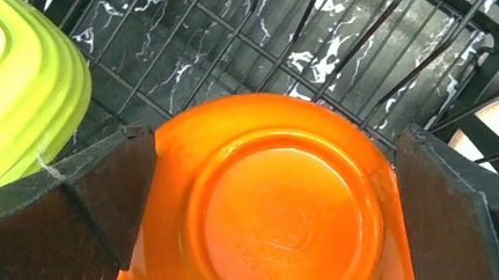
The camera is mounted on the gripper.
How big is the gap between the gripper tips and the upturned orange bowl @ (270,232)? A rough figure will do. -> ~3 centimetres
